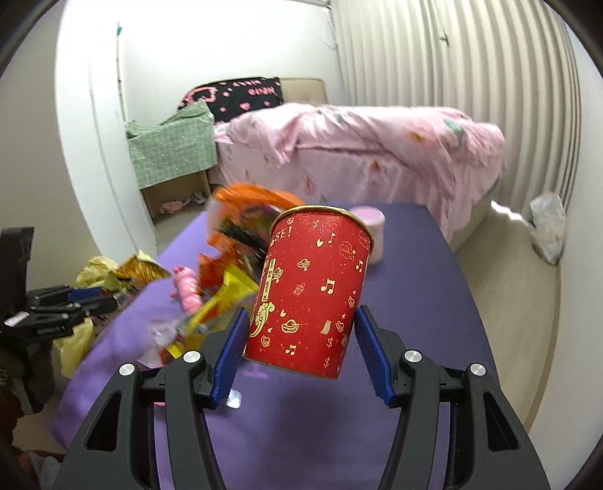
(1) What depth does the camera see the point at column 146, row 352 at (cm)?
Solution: About 22.8 centimetres from the camera.
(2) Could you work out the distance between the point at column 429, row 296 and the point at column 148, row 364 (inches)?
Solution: Looks like 14.0 inches.
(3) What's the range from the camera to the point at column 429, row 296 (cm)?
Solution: Somewhere near 26.0 centimetres.
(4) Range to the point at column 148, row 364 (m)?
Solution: It's roughly 0.212 metres from the lens.
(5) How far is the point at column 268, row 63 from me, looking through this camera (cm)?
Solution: Depth: 187.0 centimetres.
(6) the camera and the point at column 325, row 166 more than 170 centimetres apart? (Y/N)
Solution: N
